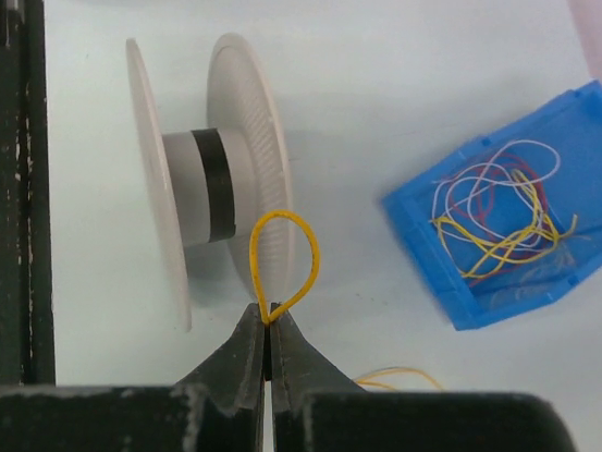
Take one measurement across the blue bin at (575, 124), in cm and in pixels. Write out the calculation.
Real size: about 15.1 cm
Edge pixels: (487, 135), (567, 291)
Size in the image = sqrt((567 - 487)^2 + (291 - 135)^2) = 175 px
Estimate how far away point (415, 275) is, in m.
0.453
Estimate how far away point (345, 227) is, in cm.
44.6
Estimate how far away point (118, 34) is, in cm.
43.3
